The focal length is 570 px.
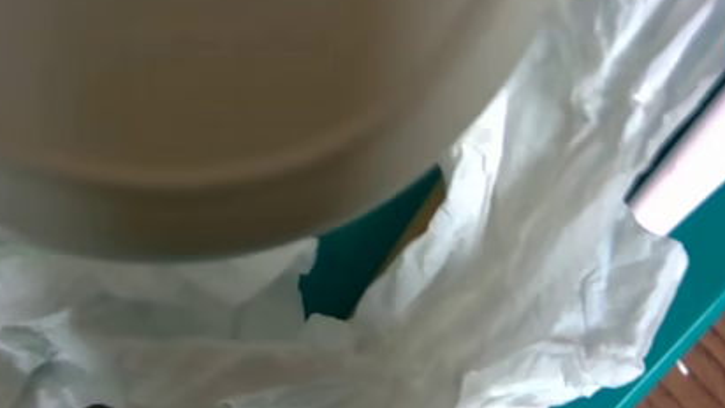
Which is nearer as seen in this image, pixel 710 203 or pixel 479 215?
pixel 479 215

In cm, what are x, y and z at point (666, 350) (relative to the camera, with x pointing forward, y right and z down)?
(14.9, 7.6, 3.7)

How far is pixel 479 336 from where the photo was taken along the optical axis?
0.378ft

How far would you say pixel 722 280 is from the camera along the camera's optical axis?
0.150 m

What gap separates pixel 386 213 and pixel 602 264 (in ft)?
0.154

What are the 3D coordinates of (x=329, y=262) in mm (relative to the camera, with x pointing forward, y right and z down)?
(133, -8, 14)

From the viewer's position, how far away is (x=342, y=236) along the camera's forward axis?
0.133 m

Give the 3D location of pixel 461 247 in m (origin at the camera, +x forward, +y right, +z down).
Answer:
(0.121, 0.020, 0.009)

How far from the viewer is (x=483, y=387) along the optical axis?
116 mm

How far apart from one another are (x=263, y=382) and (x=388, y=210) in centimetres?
5.0

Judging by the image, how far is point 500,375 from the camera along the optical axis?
116 mm

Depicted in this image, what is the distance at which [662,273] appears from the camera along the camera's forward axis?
4.63 inches

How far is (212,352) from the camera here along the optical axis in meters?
0.105

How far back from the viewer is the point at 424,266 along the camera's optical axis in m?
0.120

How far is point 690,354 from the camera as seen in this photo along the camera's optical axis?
17.8 centimetres

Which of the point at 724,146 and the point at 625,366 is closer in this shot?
the point at 625,366

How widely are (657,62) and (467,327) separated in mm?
62

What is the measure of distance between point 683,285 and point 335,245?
0.092 meters

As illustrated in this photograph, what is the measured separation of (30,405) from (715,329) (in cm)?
18.5

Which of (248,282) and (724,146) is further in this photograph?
(724,146)

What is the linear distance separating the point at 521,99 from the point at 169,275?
79mm
